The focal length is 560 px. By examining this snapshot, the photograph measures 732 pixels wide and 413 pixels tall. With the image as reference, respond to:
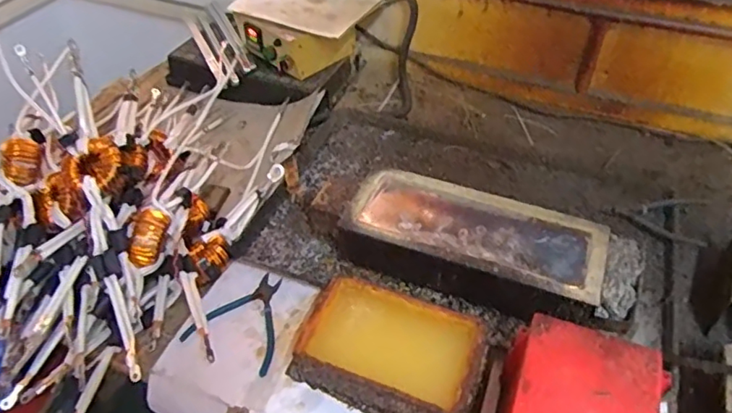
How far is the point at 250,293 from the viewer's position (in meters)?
0.777

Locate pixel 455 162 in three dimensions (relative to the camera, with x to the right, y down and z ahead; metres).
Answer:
(0.159, -0.078, 0.995)

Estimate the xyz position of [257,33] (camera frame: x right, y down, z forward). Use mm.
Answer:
(-206, -329, 1068)

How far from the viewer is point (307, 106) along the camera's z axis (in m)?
0.995

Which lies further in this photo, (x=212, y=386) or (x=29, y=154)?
(x=29, y=154)

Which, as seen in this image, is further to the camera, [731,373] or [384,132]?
[384,132]

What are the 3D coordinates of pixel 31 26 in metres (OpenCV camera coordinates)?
(-0.813, -0.437, 1.359)

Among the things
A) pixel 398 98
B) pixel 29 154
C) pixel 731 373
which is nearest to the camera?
pixel 731 373

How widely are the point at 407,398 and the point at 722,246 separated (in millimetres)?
584

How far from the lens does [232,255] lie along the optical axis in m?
0.797

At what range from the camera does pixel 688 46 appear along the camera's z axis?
0.992 m

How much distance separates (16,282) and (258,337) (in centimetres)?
29.8

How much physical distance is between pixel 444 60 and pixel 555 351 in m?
0.761

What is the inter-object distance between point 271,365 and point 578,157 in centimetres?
68.2

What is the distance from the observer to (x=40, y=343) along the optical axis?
70.6cm

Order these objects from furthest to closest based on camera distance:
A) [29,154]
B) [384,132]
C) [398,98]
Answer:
[398,98]
[384,132]
[29,154]

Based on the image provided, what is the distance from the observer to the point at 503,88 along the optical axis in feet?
3.784

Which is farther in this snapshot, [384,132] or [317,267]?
[384,132]

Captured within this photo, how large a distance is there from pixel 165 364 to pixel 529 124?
2.575 feet

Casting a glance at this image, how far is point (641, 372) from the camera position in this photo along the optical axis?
57.0 cm

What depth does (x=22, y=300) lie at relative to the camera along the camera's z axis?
70.1 centimetres

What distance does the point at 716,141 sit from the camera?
41.59 inches

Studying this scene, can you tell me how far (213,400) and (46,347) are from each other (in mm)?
240
